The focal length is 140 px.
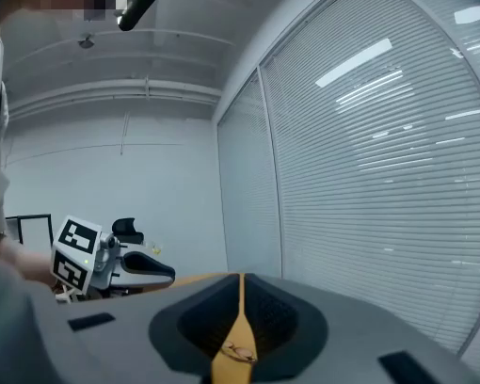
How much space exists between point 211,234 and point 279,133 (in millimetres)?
1550

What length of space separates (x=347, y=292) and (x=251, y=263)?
901 millimetres

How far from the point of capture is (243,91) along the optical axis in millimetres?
1314

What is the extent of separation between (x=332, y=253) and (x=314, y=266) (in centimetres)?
15.3

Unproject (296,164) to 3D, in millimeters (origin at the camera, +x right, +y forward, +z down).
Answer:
(334, 814, -169)

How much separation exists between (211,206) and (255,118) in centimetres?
128.4

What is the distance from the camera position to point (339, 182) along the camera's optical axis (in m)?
0.579

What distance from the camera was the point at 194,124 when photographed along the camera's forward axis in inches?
82.30

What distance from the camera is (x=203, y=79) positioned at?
6.819ft

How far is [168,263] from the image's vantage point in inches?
65.06

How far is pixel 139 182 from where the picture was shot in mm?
1675

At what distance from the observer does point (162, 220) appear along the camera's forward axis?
1714 mm

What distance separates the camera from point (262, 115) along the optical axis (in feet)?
3.490

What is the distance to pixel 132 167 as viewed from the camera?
65.42 inches

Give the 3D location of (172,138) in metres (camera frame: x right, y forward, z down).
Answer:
(-0.988, 1.933, -0.796)

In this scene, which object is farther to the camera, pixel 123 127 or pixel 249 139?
pixel 123 127

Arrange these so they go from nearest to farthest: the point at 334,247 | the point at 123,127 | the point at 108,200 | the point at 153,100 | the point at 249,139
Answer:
the point at 334,247, the point at 249,139, the point at 108,200, the point at 123,127, the point at 153,100

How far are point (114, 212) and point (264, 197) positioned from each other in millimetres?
1898

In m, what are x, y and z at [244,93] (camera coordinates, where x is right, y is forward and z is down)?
(0.052, 1.291, -0.996)

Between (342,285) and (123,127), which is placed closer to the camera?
(342,285)

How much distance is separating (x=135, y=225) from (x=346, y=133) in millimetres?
2222

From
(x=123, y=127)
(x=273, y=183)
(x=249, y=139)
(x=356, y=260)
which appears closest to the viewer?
(x=356, y=260)

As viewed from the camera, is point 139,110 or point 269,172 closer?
point 269,172
